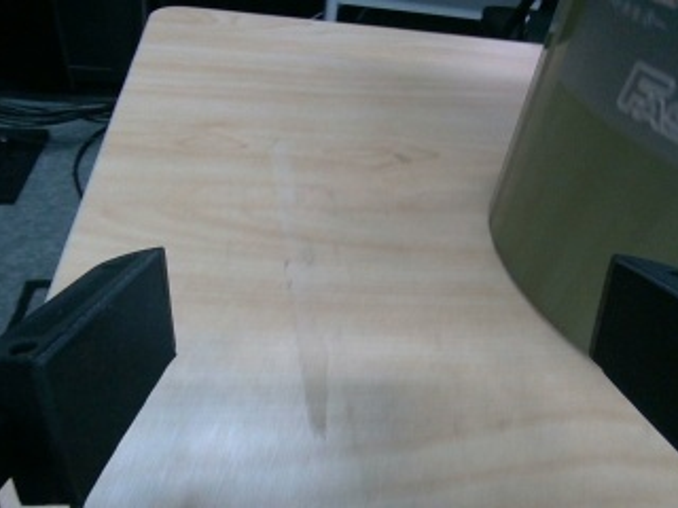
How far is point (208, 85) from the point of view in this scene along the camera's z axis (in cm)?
26.3

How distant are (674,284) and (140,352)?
0.306 ft

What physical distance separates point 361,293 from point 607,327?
0.088m

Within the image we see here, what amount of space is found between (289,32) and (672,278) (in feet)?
1.076

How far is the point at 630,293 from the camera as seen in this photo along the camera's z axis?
84mm

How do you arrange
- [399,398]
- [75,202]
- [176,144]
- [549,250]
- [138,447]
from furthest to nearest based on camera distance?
1. [75,202]
2. [176,144]
3. [549,250]
4. [399,398]
5. [138,447]

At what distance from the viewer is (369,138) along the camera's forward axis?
0.246 m

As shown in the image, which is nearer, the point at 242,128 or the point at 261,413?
the point at 261,413

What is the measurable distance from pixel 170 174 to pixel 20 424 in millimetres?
153

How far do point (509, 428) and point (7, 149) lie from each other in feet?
4.437

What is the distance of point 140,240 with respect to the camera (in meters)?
0.169

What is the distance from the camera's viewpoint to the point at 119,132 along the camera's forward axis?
0.710 ft

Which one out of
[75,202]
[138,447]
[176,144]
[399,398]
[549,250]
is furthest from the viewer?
[75,202]

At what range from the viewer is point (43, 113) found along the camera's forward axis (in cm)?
120.3

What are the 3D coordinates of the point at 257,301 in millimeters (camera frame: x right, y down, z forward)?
(-28, 16, 156)

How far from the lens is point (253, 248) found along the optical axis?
0.173 m

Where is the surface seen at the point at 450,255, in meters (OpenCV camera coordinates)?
(0.045, 0.000, 0.187)

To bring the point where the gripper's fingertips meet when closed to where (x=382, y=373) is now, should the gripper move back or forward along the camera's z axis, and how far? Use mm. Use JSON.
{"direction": "forward", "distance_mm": 29}

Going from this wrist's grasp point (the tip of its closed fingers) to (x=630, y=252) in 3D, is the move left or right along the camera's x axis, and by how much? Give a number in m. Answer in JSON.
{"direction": "right", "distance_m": 0.072}

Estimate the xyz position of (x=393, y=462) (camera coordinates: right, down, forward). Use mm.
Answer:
(14, 56, 123)

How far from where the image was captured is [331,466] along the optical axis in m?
0.120

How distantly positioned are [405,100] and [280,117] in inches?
3.35

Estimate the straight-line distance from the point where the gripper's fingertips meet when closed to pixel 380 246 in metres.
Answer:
0.073

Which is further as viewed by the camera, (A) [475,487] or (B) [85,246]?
(B) [85,246]

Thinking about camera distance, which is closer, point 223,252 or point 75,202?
point 223,252

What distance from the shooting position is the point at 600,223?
0.137m

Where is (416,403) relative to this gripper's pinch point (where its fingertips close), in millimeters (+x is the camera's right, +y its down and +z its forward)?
(13, 37, 23)
